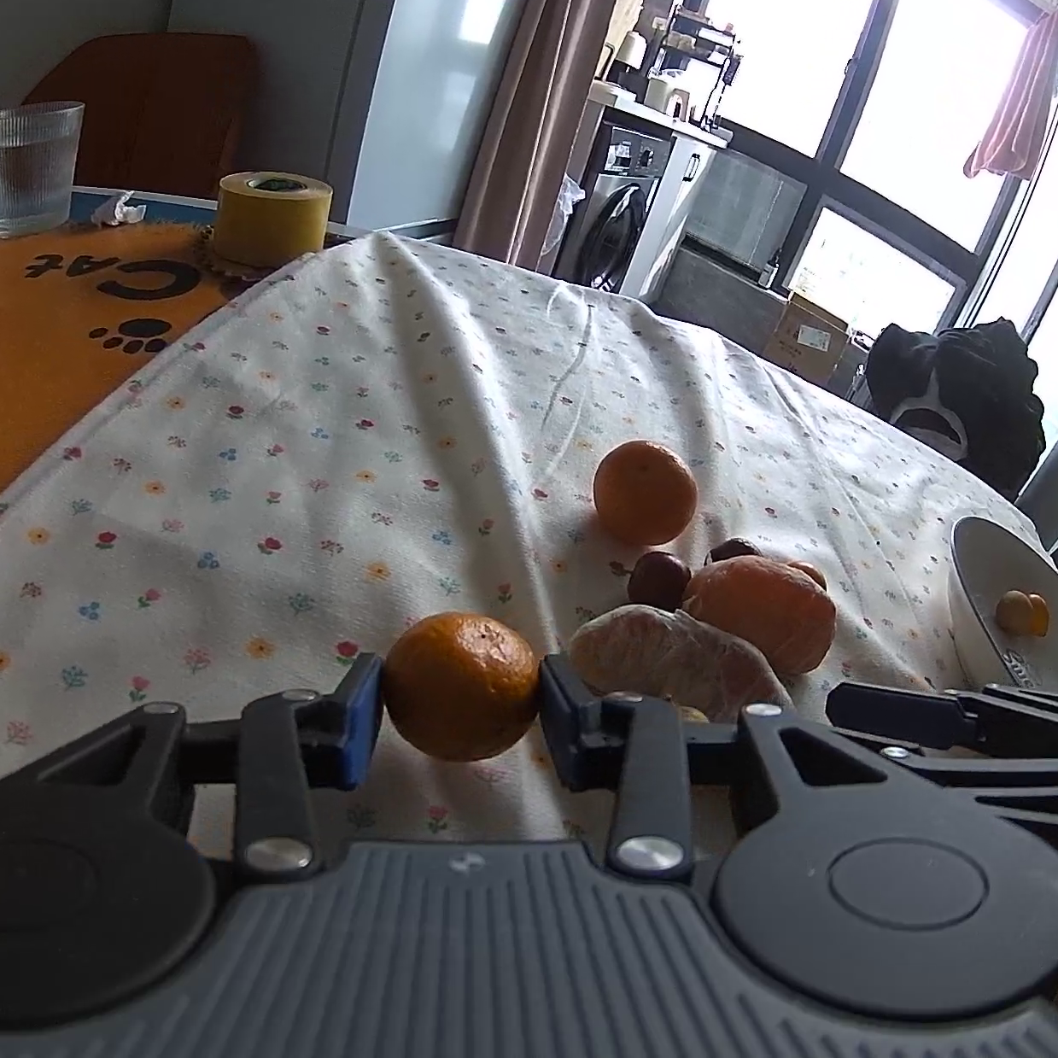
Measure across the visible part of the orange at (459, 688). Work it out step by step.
Actual size ≈ 3.3 cm
Endpoints: (459, 612), (459, 761)
Size in the image = 761 − 612 = 149 px
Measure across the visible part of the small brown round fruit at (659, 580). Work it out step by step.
Actual size ≈ 2.0 cm
Endpoints: (632, 571), (684, 589)
Size in the image = √((684 − 632)² + (589 − 571)²) = 55 px
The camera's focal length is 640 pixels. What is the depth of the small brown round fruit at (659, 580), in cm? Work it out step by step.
Depth = focal length × actual size ÷ size in the image = 640 × 2.0 ÷ 55 = 23.3 cm
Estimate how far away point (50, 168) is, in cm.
35.0
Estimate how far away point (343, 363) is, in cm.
30.2
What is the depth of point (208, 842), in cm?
13.0
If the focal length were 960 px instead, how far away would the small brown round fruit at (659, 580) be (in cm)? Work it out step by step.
Depth = focal length × actual size ÷ size in the image = 960 × 2.0 ÷ 55 = 34.9 cm
